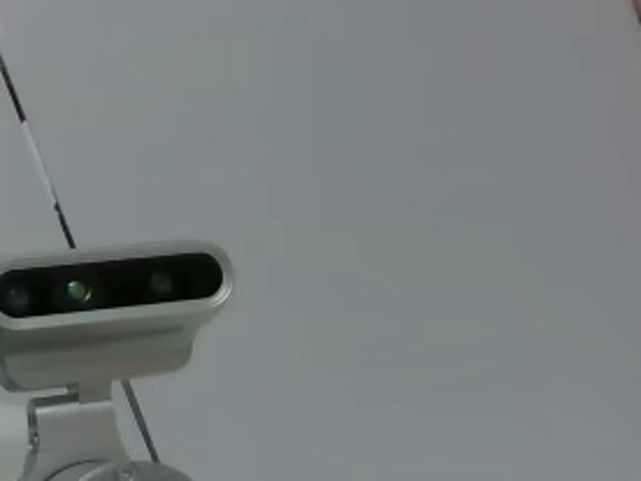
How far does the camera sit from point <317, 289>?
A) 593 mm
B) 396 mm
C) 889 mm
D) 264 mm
C
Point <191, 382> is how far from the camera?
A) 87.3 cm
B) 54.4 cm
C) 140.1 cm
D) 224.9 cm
A
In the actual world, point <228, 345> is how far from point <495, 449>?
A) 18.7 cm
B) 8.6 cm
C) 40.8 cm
A
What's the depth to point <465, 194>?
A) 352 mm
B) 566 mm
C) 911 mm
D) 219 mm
C
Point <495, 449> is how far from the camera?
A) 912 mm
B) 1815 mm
A
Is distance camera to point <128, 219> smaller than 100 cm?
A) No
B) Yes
B
